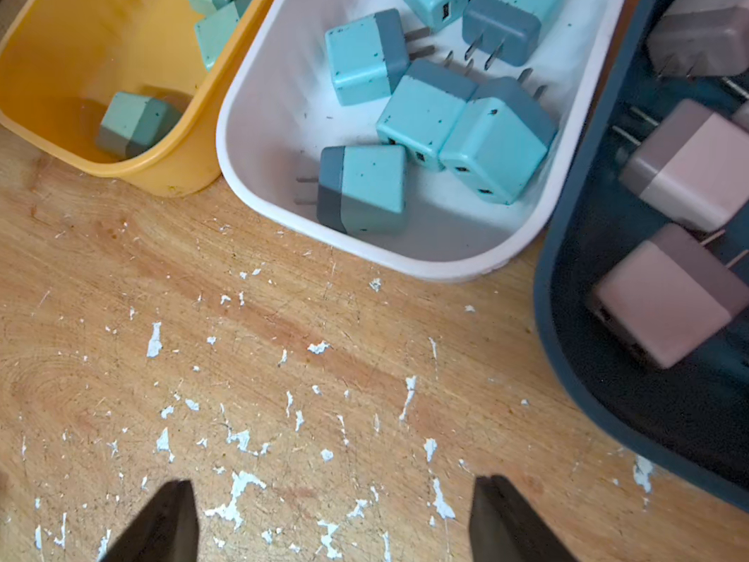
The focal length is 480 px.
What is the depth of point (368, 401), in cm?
24.3
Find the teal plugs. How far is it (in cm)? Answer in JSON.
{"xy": [432, 113], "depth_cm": 25.1}
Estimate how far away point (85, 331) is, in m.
0.300
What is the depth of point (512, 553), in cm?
7.8
